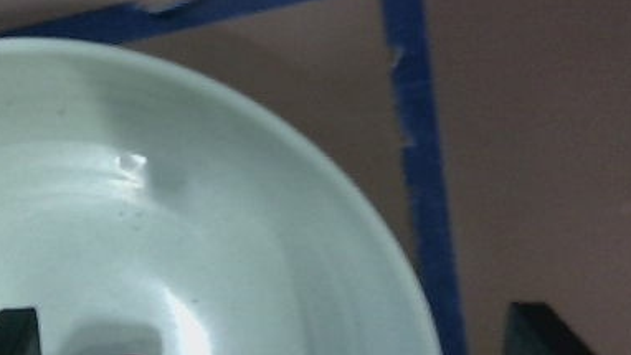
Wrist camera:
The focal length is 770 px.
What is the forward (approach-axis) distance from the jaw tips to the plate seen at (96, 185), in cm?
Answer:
4.2 cm from the fingertips.
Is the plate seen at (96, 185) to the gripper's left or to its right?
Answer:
The plate seen at (96, 185)? left.
